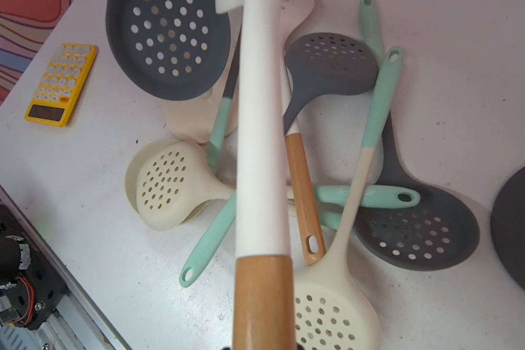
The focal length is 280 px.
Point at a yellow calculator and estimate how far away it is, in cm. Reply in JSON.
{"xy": [63, 80], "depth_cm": 45.4}
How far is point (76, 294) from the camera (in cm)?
38.2
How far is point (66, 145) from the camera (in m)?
0.44
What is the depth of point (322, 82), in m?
0.29
